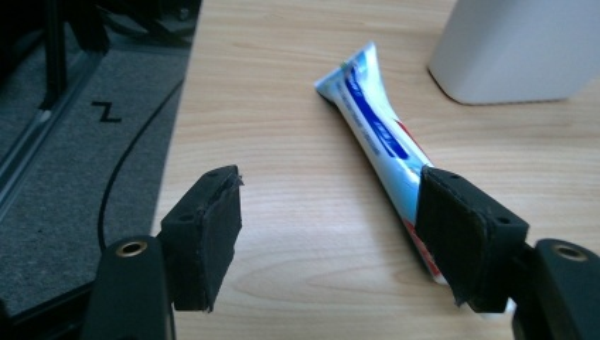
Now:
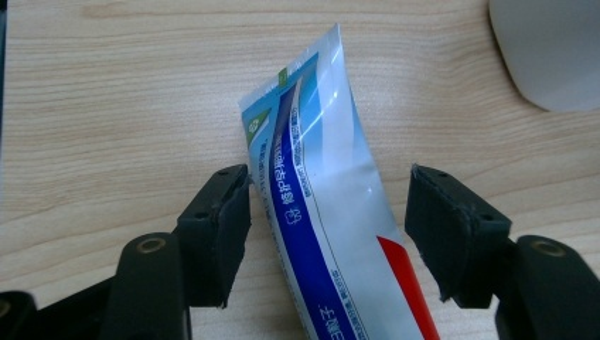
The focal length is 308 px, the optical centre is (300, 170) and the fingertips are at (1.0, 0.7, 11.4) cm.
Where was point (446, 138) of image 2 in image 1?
[410, 112]
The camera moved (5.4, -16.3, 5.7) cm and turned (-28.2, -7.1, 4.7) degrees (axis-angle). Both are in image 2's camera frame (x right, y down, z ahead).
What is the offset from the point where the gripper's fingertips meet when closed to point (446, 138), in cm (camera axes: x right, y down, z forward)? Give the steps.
In image 1: (410, 112)
Lens distortion: small
With the camera's turn undone = (410, 112) rotated by (28.2, 7.1, -4.7) degrees = (480, -105)
Parallax in y = -105 - 138 = -243 px
Pixels from centre = -105 - 170 = -275 px
Depth = (focal length × move down - pixels from centre × move ahead) / parallax = (308 × (-16.3) - (-275) × 5.7) / (-243) = (-5020.4 - (-1567.5)) / (-243) = -3452.9 / (-243) = 14.2 cm
Right of the camera = (x - centre x) × depth / focal length = (446 - 300) × 14.2 / 308 = 6.7 cm
Down from the camera = (y - centre y) × depth / focal length = (138 - 170) × 14.2 / 308 = -1.5 cm
From the fingertips = (right, down, depth) - fingertips = (6.7, -1.5, 14.2) - (1.0, 0.7, 11.4) = (5.7, -2.2, 2.8) cm
Between the fingers? no
